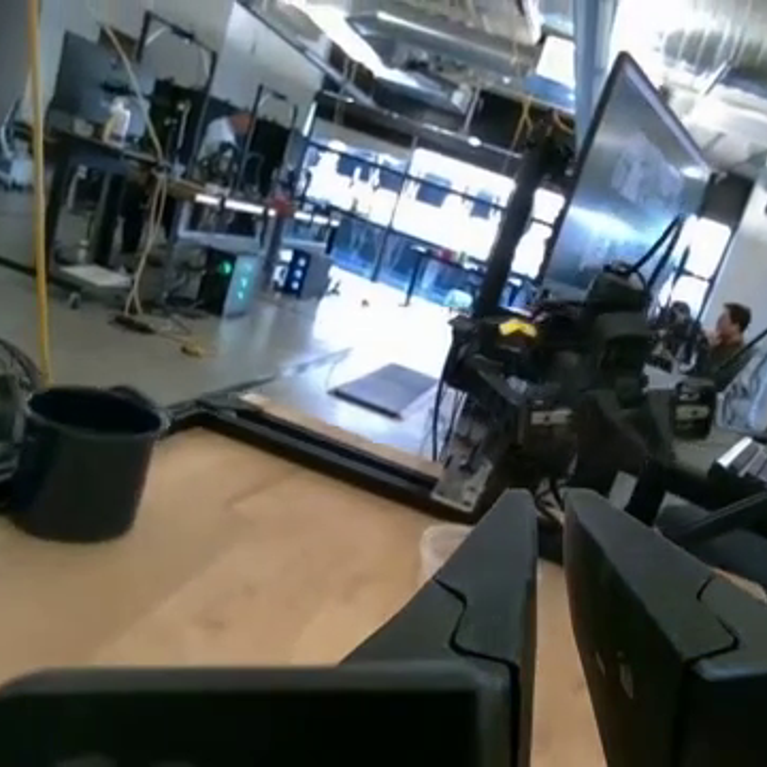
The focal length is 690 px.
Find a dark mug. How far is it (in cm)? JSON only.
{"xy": [52, 486], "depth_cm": 48.9}
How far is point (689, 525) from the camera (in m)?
0.755
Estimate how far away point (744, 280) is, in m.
5.400
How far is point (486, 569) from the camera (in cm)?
7.7
